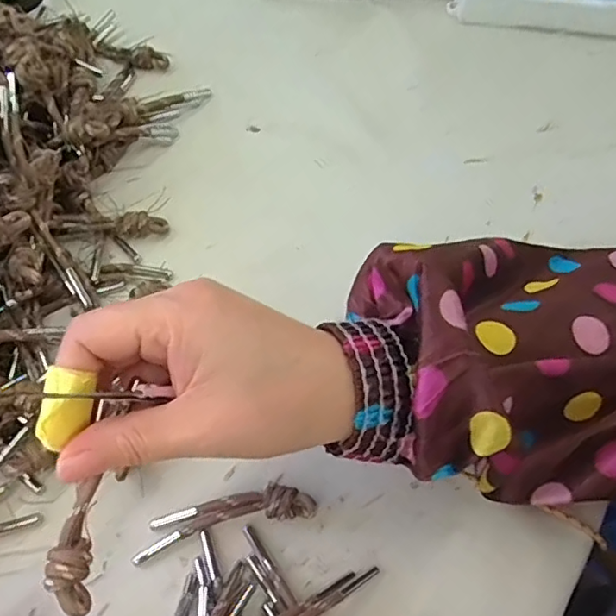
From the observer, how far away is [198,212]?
39.5 cm

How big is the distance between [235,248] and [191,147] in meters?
0.10

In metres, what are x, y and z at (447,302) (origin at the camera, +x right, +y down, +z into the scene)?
(0.052, -0.002, 0.217)

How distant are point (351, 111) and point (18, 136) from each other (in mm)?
237

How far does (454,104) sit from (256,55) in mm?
164

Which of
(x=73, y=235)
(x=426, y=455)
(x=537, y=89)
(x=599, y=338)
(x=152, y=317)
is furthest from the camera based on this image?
(x=537, y=89)

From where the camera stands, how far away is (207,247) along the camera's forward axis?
38.2 cm

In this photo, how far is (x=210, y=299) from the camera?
0.687ft

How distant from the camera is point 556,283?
0.28 meters

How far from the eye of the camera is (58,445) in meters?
0.21

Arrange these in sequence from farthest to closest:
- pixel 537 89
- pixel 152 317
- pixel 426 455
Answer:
1. pixel 537 89
2. pixel 426 455
3. pixel 152 317

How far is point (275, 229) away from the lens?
39.1 cm

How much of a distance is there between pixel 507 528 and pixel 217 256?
23.1cm

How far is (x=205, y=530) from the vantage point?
28.3cm

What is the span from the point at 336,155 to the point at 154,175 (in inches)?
5.12

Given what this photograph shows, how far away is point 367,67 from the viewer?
0.47 m

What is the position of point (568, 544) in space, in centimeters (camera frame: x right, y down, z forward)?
(12.4, 11.3, 27.6)

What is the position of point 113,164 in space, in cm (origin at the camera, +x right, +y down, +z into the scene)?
(-13.7, -10.1, 40.8)

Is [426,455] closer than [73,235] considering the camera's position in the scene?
Yes

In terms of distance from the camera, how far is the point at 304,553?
0.926 feet

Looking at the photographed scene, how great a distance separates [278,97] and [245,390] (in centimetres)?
31.3

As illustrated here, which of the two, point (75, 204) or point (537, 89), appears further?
point (537, 89)

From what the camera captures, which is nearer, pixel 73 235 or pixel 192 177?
pixel 73 235
